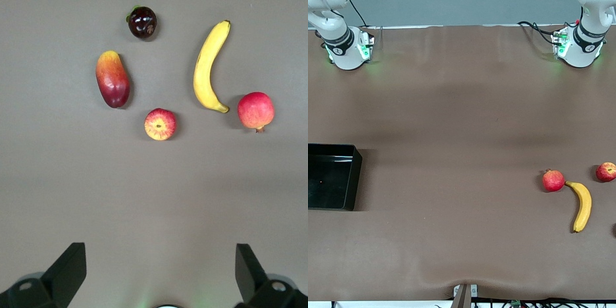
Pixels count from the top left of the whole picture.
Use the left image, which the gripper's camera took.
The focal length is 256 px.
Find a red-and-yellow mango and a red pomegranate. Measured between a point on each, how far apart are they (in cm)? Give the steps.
Red-and-yellow mango: at (113, 79), depth ≈ 54.0 cm
Red pomegranate: at (255, 110), depth ≈ 52.3 cm
Gap across the image ≈ 30.3 cm
Depth gap = 54.0 − 52.3 = 1.7 cm
Total distance = √(gap across the image² + depth gap²) = √(30.3² + 1.7²) = 30.3 cm
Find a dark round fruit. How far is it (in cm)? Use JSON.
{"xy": [142, 22], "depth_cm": 52.0}
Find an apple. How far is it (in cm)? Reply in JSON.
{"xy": [161, 124], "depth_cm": 54.7}
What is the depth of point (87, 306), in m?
0.732
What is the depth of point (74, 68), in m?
0.594
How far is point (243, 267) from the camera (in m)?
0.132
